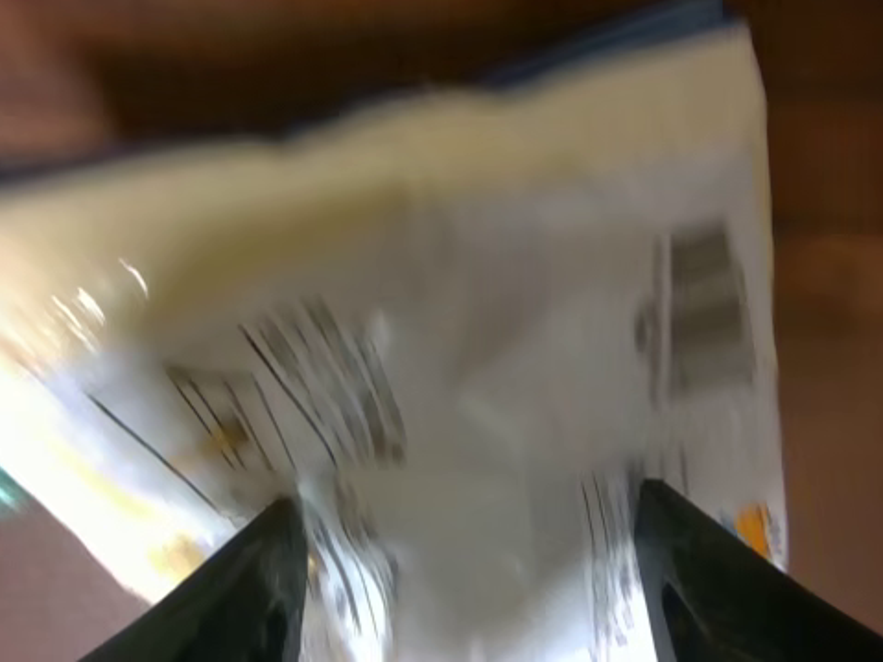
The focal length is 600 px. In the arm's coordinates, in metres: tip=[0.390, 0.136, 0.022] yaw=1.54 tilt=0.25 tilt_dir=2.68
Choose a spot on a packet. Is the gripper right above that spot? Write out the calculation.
Packet: at (476, 292)
Going straight down, the gripper lands at: (447, 531)
Offset right in the picture ≈ 0.005 m
Offset up in the picture ≈ 0.040 m
Picture right, in the arm's axes = (cos(yaw), sin(yaw)) = (cos(1.54), sin(1.54)) = (0.031, 1.000)
Picture up, in the arm's axes = (-sin(yaw), cos(yaw)) = (-1.000, 0.031)
Move = offset right × picture right + offset up × picture up = 0.005 × (0.031, 1.000) + 0.040 × (-1.000, 0.031) = (-0.040, 0.006) m
New position = tip + move = (0.390, 0.136) + (-0.040, 0.006) = (0.350, 0.142) m
Distance to move = √((-0.040)² + 0.006²) = 0.040 m
Lined up (within 0.02 m)? 0.040 ≥ 0.02, so no
